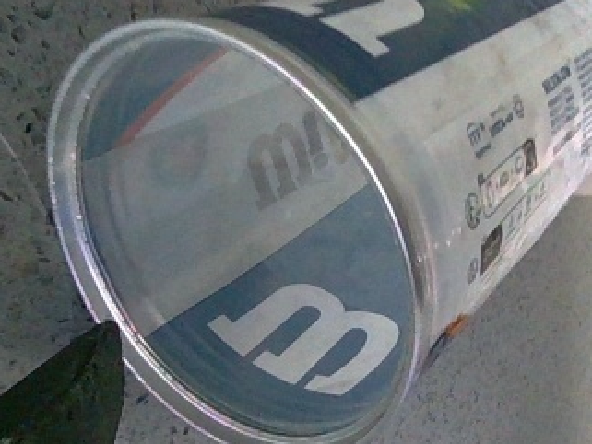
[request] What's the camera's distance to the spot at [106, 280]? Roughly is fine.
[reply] 14 cm
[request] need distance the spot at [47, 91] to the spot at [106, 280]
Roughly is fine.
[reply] 4 cm
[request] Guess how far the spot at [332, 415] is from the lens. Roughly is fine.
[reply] 13 cm
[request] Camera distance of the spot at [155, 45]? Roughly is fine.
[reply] 12 cm
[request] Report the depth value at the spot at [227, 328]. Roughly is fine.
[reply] 15 cm
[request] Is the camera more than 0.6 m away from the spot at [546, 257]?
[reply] No
